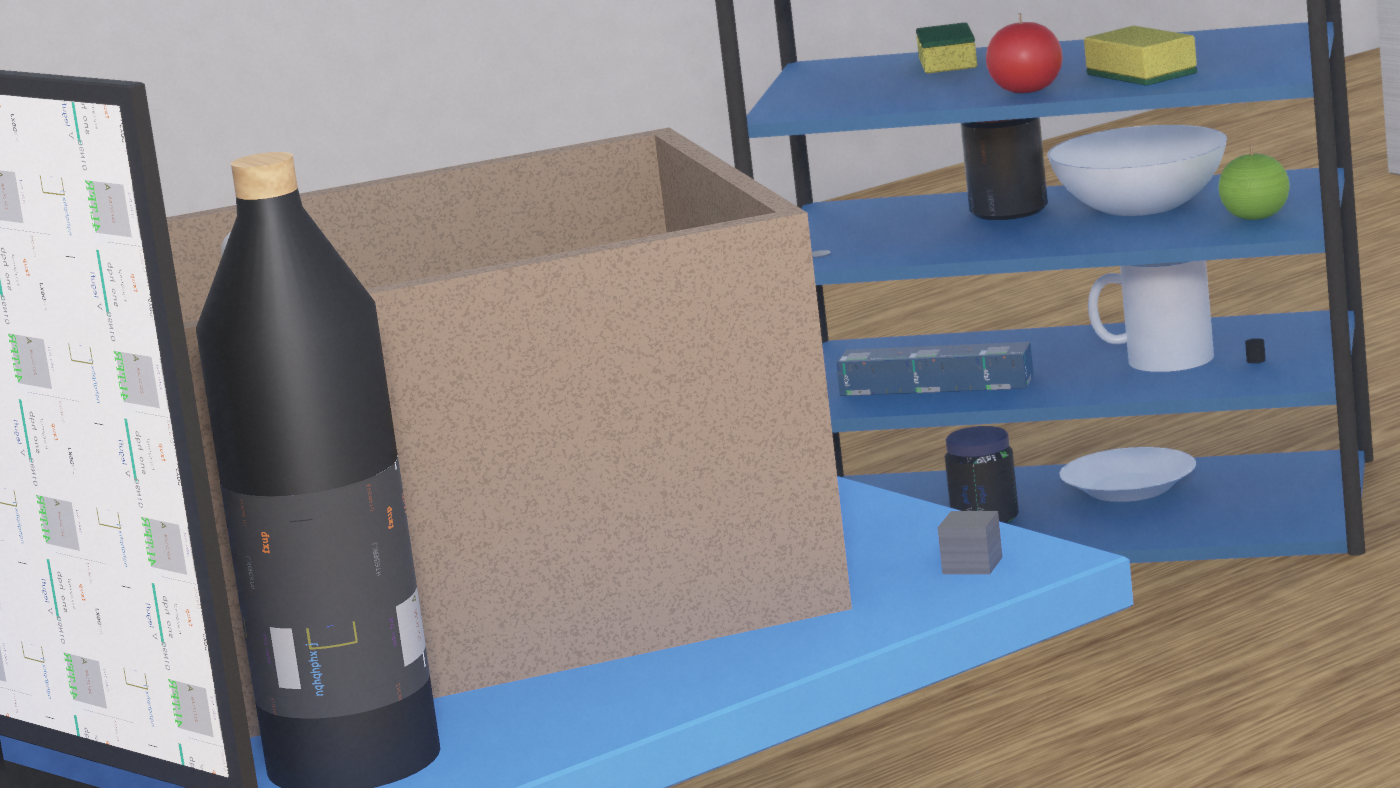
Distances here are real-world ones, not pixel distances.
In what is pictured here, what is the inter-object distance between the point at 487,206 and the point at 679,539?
28.4 centimetres

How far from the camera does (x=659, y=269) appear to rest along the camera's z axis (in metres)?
1.981

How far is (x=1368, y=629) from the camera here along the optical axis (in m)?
3.658

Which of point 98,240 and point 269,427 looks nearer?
point 98,240

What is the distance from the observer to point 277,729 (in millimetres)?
1892

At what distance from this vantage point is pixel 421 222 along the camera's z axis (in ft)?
7.207

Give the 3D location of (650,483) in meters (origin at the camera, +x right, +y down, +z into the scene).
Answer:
(-0.026, 0.047, 2.008)

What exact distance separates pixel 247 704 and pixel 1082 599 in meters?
0.453

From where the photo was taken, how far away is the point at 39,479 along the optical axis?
5.604 ft

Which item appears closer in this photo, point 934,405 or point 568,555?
point 568,555

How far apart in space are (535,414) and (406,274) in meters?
0.249

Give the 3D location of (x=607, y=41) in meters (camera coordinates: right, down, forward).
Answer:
(-0.129, -0.491, 5.339)

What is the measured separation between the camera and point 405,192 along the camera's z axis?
7.184 feet

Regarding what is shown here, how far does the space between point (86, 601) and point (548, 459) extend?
34.5cm

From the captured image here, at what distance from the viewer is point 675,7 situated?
5392 millimetres

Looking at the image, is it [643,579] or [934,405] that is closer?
[643,579]

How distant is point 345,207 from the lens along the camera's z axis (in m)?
2.182
